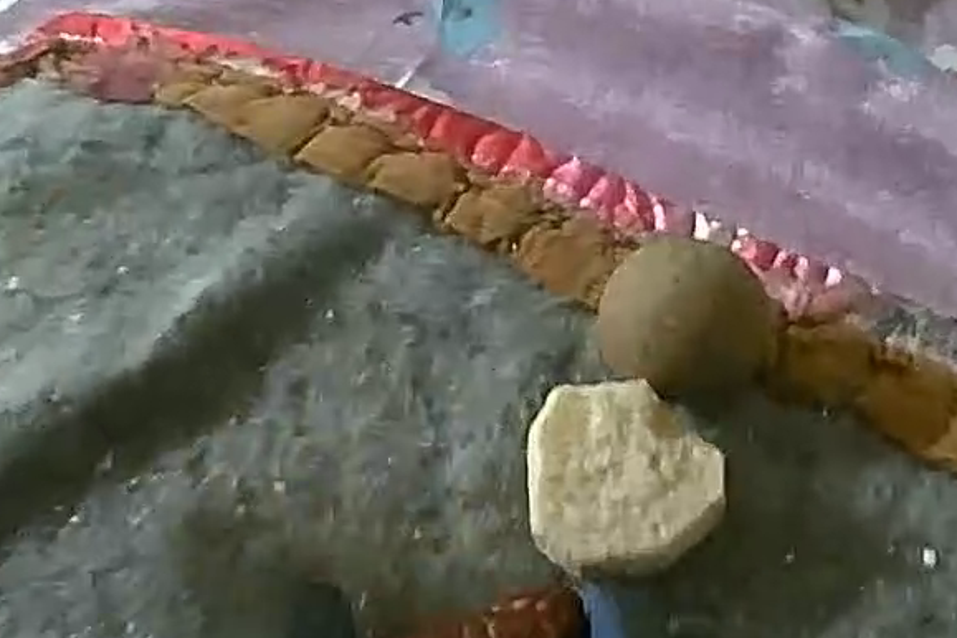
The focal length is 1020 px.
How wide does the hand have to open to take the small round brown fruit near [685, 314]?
2.3cm

